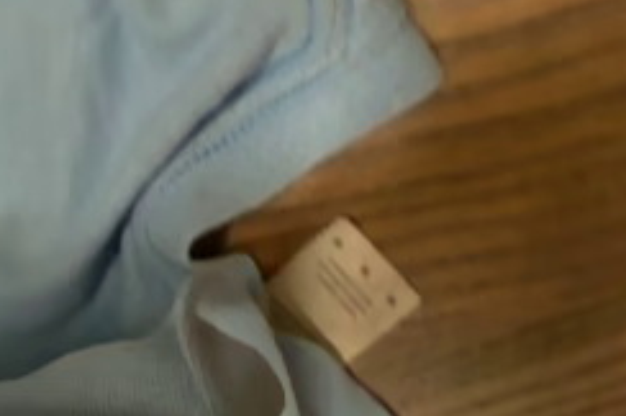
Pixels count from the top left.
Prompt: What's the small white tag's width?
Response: 2.7 centimeters

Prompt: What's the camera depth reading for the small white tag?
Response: 19.0 centimeters

